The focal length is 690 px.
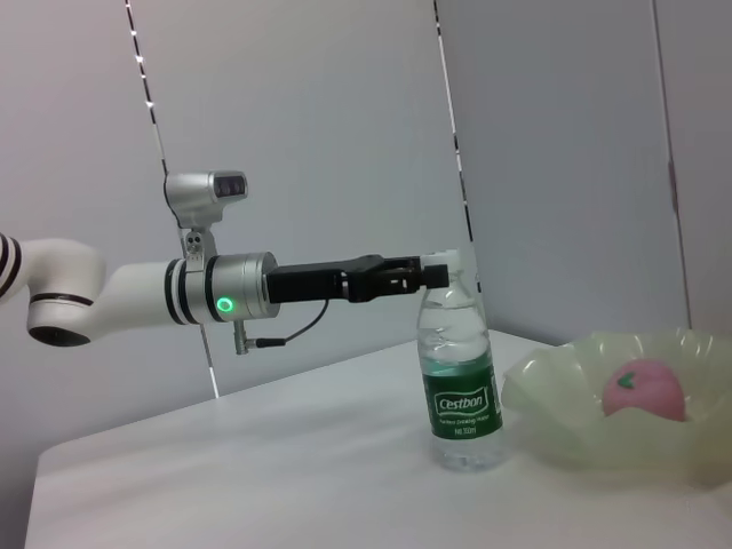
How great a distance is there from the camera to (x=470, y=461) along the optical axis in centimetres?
56.3

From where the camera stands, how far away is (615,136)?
69.2 cm

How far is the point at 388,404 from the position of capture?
0.767 metres

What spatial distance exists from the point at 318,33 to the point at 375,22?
0.082 meters

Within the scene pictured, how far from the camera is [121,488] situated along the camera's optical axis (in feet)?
2.182

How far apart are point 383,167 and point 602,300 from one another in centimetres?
35.5

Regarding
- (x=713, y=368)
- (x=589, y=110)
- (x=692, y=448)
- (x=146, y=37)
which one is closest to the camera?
(x=692, y=448)

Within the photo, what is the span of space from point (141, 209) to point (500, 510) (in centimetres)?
58.2

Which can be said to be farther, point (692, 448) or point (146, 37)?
point (146, 37)

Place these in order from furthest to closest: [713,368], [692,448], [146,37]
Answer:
[146,37], [713,368], [692,448]

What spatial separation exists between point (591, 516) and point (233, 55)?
26.85 inches

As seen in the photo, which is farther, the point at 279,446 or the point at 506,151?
the point at 506,151

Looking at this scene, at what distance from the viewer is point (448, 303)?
21.54 inches

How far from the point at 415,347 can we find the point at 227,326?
10.39 inches

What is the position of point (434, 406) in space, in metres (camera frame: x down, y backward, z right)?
(0.106, -0.566, 0.049)

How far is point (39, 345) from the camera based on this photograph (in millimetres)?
840

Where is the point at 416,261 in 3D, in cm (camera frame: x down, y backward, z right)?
(-1.2, -55.7, 3.5)

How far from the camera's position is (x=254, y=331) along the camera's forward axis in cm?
93.4

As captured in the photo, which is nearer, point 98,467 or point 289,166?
point 98,467

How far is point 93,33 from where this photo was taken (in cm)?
82.2

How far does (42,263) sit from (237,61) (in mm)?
399

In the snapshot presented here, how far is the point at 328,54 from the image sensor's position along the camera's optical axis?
36.22 inches

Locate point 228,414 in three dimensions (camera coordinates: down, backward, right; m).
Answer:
(0.165, -0.831, -0.174)
